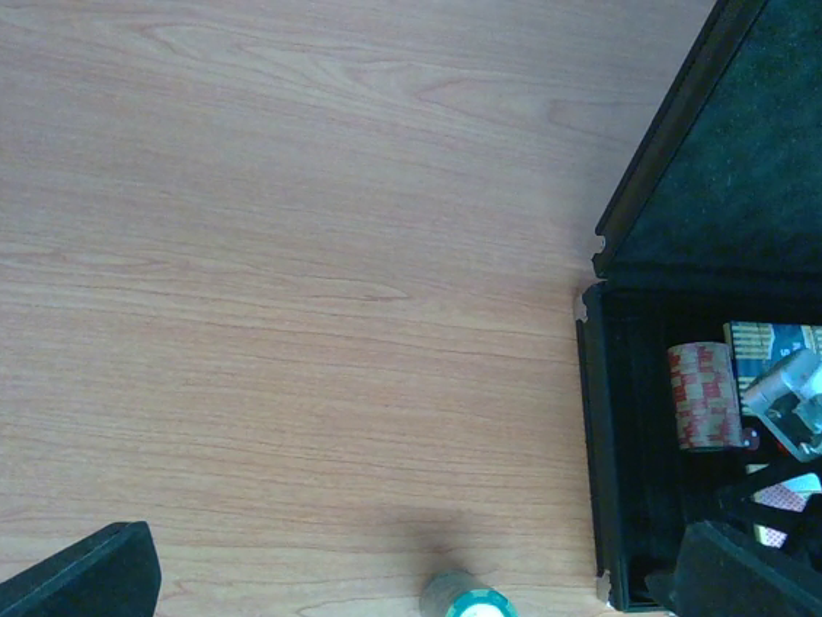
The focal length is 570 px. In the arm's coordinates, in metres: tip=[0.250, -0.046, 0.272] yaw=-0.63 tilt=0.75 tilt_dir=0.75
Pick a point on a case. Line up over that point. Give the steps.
Case: at (744, 214)
Spot straight below the gripper: (342, 534)
Error right in the picture ≈ 0.232 m
Error up in the picture ≈ 0.186 m
Picture right, in the arm's axes = (cos(yaw), sin(yaw)) = (cos(-0.63), sin(-0.63)) = (0.808, -0.589)
Picture up, in the arm's axes = (-sin(yaw), cos(yaw)) = (0.589, 0.808)
Move = error right * picture right + error up * picture up = 0.232 * (0.808, -0.589) + 0.186 * (0.589, 0.808) = (0.297, 0.014) m
Target = tip + move = (0.250, -0.046) + (0.297, 0.014) = (0.547, -0.032) m
Length of the move = sqrt(0.297^2 + 0.014^2) = 0.297 m
Lined up already (within 0.02 m)? 0.297 >= 0.02, so no
